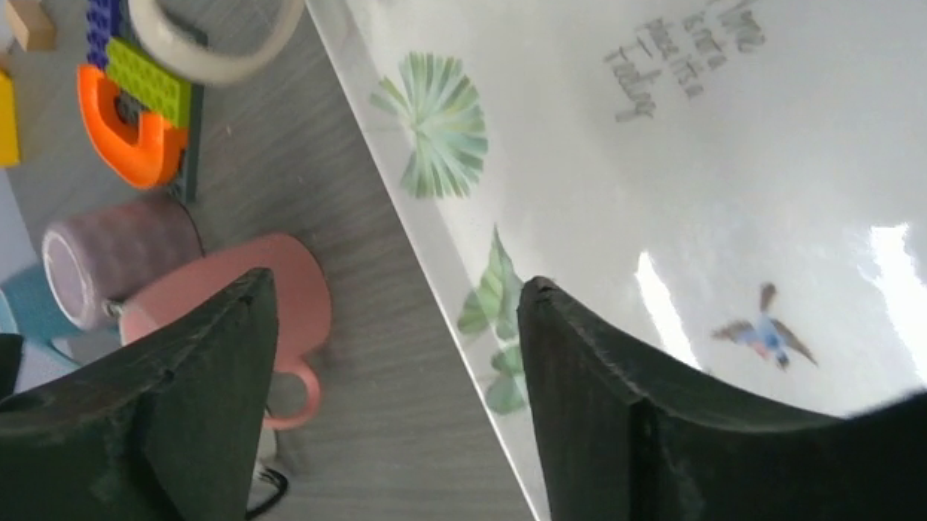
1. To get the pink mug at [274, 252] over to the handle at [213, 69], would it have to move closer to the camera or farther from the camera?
closer
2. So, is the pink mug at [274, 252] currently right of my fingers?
no
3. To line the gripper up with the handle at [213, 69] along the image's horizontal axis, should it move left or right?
left
